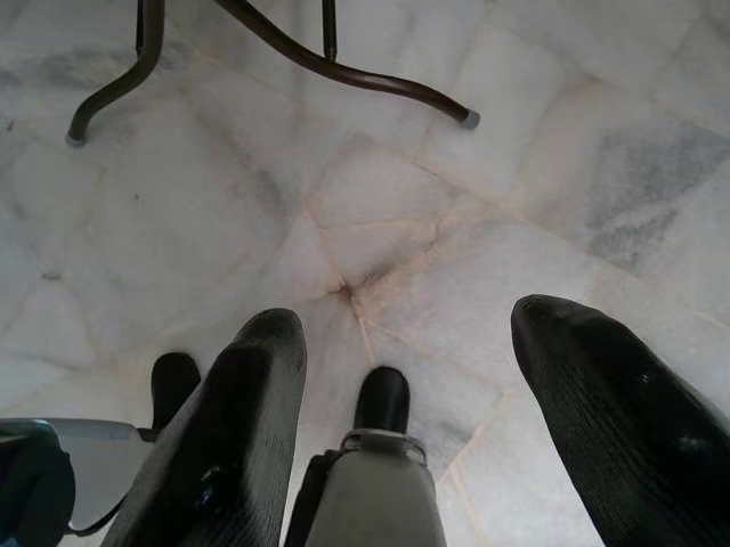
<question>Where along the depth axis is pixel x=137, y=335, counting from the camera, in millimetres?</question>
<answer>The z-distance from the camera to pixel x=137, y=335 is 659 mm.</answer>
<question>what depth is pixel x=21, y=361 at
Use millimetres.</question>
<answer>From where the picture was taken, pixel x=21, y=361 is about 666 mm away.</answer>
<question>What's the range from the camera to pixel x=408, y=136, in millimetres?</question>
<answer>The distance between the lens and pixel x=408, y=136 is 678 mm.</answer>
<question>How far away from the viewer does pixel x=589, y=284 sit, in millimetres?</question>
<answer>The distance from the camera to pixel x=589, y=284 is 628 mm.</answer>
